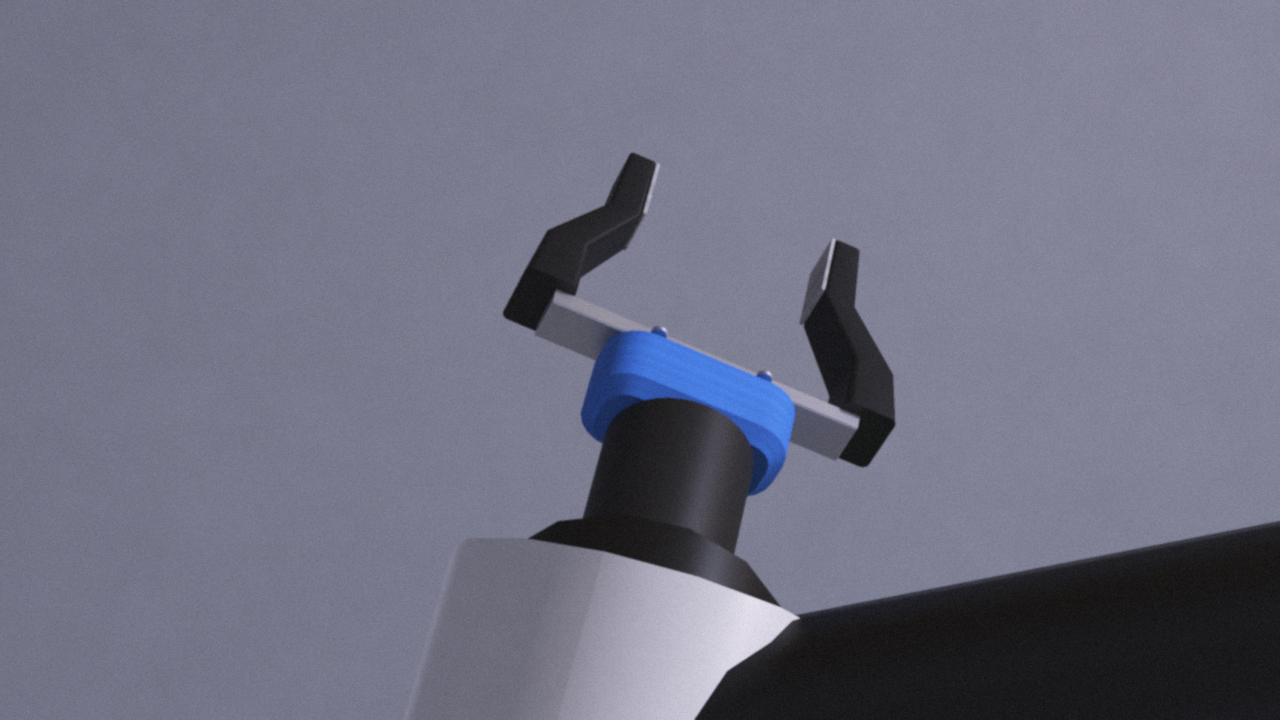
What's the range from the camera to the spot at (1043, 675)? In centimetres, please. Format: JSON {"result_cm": 79}
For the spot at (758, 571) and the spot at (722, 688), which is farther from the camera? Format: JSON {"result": "spot at (758, 571)"}
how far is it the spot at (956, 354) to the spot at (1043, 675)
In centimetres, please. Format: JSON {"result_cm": 143}
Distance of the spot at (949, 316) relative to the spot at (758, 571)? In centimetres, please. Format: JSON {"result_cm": 22}
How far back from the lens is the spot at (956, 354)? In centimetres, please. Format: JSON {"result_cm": 222}
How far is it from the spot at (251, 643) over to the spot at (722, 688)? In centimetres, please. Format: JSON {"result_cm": 138}
